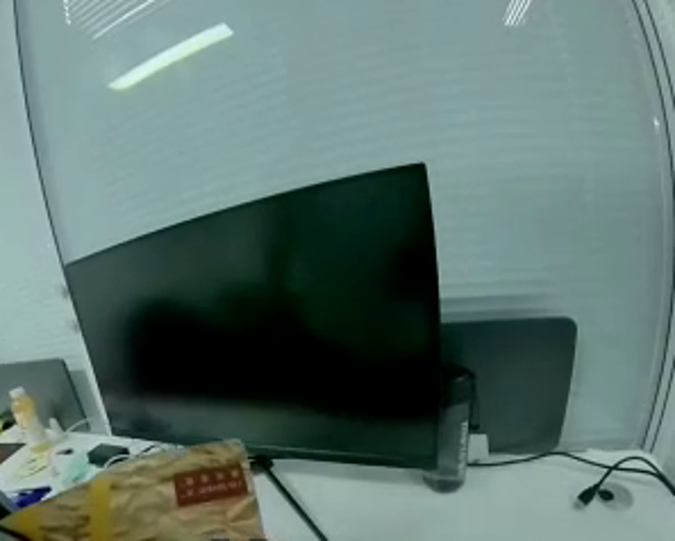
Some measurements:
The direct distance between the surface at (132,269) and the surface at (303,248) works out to 28.0cm.
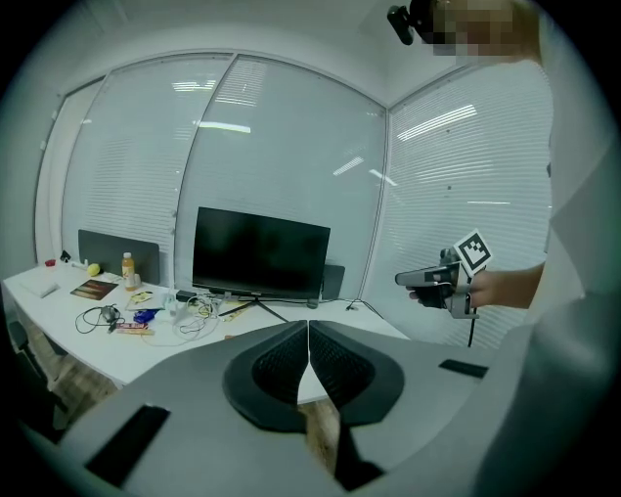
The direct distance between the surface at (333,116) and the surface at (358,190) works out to 54.6cm.
